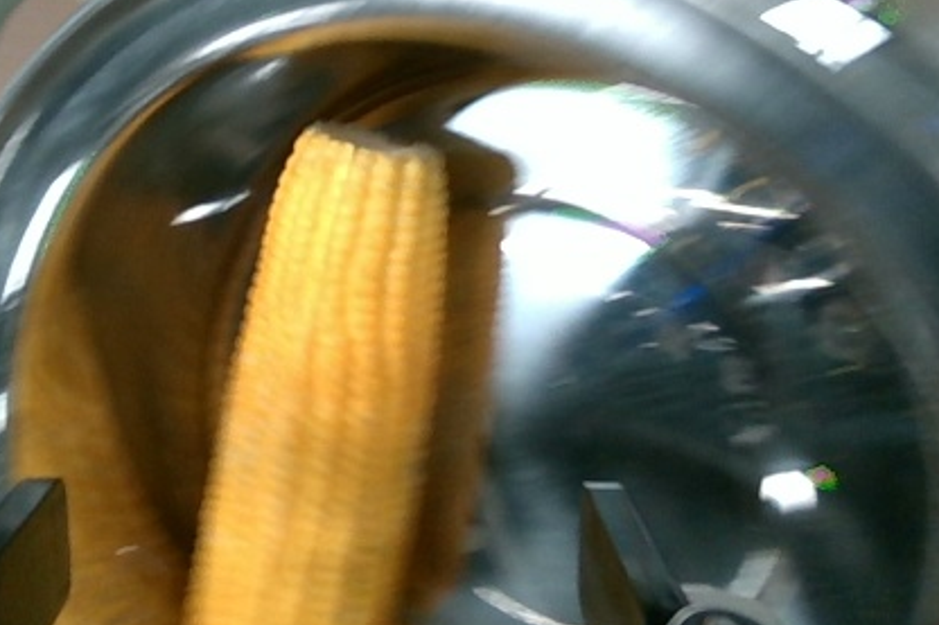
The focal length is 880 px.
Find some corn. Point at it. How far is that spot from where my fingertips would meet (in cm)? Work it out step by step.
Where the fingertips would meet: at (331, 506), depth ≈ 16.4 cm
Corn: at (328, 414), depth ≈ 19.8 cm
Ahead = object depth - fingertip depth = 19.8 - 16.4 = 3.4 cm
Right of the fingertips ≈ -0.3 cm
Down from the fingertips ≈ -0.9 cm
Straight-line distance = sqrt(ahead^2 + right^2 + down^2) = sqrt(3.4^2 + (-0.3)^2 + (-0.9)^2) = 3.5 cm
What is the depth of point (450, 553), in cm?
24.4
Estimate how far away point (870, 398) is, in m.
0.196
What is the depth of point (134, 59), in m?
0.167
